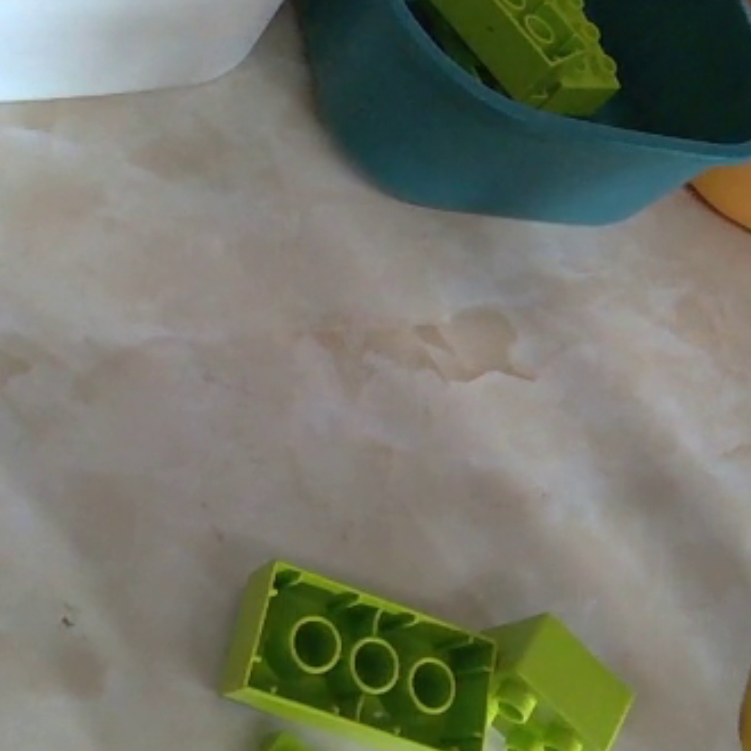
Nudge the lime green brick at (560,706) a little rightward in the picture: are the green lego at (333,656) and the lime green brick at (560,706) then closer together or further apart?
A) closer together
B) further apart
B) further apart
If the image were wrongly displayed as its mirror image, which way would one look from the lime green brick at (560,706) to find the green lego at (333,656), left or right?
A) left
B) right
B) right
